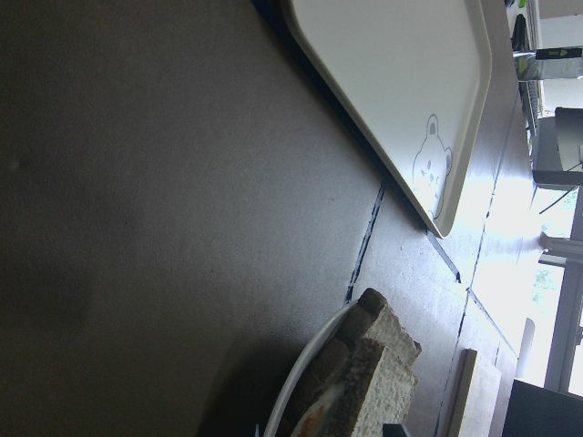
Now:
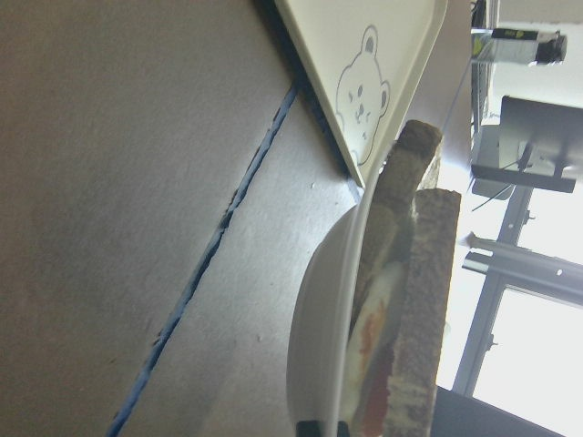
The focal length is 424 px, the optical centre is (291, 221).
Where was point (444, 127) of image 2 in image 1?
[503, 154]
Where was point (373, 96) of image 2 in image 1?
[439, 164]
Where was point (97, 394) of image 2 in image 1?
out of view
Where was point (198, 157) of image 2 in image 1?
[331, 257]
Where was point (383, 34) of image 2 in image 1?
[442, 115]
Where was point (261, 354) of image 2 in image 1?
hidden
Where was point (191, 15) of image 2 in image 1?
[322, 172]
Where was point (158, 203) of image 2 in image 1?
[312, 294]
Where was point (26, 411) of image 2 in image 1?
out of view
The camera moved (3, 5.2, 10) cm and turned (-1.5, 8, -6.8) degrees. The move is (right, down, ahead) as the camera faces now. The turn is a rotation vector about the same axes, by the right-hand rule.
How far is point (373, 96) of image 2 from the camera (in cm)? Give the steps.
Match in image 1: (439, 164)
Lens distortion: small
Without the rotation = (439, 164) rotated by (1.5, -8, 6.8) degrees = (382, 169)
Parallax in y = 169 - 96 = 73 px
Pixels from centre = 169 - 221 = -52 px
Depth = (focal length * move down - pixels from centre * move ahead) / parallax = (424 * 5.2 - (-52) * 10) / 73 = (2204.8 - (-520)) / 73 = 2724.8 / 73 = 37.3 cm
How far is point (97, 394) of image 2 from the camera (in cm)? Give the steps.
Match in image 1: out of view, so can't triangulate
Depth ≈ 19.5 cm
